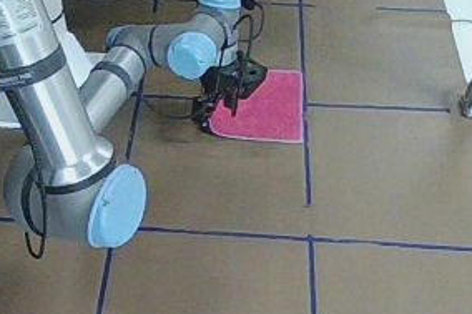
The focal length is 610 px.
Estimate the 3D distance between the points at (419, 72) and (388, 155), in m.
0.309
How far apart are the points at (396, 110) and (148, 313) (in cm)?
78.9
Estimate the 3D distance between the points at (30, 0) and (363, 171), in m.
0.871
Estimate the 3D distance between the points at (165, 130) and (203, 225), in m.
0.287
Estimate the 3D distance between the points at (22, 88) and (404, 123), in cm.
99.1
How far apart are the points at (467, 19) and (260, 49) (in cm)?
71.4
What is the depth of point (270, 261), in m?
1.202
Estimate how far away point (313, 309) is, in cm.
114.2
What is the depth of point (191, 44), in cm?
103.8
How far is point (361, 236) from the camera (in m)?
1.239
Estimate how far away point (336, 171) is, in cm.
134.2
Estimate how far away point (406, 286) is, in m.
1.173
